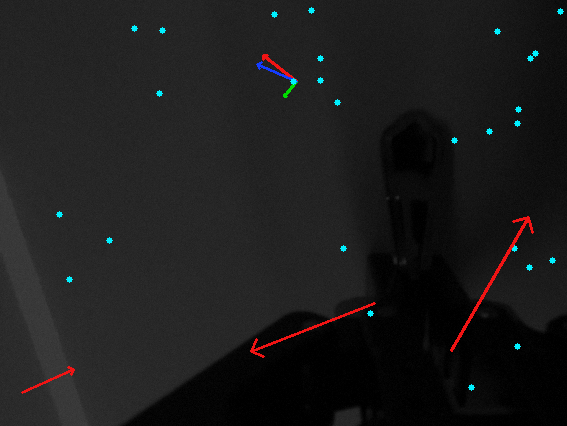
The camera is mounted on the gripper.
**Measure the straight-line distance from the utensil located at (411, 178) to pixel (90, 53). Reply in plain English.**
The 3D distance between the utensil located at (411, 178) and pixel (90, 53) comes to 99 millimeters.

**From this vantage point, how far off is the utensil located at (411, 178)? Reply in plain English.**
The depth at the utensil located at (411, 178) is 154 millimeters.

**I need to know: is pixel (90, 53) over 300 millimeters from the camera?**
No.

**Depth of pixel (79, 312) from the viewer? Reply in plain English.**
From the look of it, pixel (79, 312) is 176 millimeters from the camera.

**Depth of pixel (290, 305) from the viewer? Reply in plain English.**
The range from the camera to pixel (290, 305) is 175 millimeters.

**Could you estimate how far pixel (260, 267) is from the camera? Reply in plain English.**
The depth at pixel (260, 267) is 172 millimeters.

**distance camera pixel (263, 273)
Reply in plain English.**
The depth of pixel (263, 273) is 172 millimeters.

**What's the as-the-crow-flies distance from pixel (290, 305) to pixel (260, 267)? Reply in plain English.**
Between pixel (290, 305) and pixel (260, 267), the distance is 16 millimeters.

